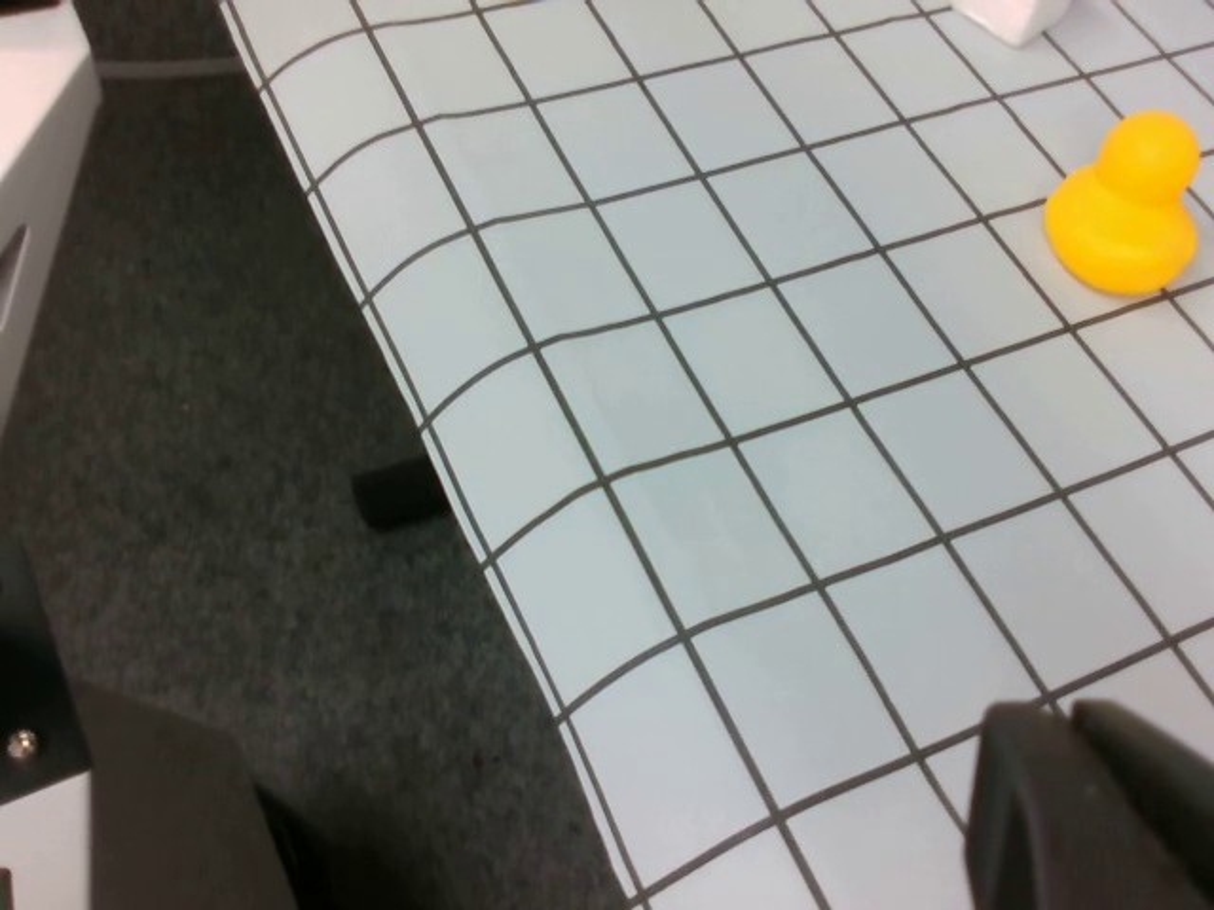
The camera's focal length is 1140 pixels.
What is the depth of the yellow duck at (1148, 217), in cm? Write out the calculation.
Physical size ≈ 4.2 cm
Opposite edges: (1091, 163), (1191, 258)
Apparent size = √((1191 - 1091)² + (258 - 163)²) = 138 px
Distance from the camera = focal length · physical size / apparent size = 1140 · 4.2 / 138 = 34.7 cm
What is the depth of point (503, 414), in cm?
31.6
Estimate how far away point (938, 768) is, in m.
0.278
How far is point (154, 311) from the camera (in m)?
1.133
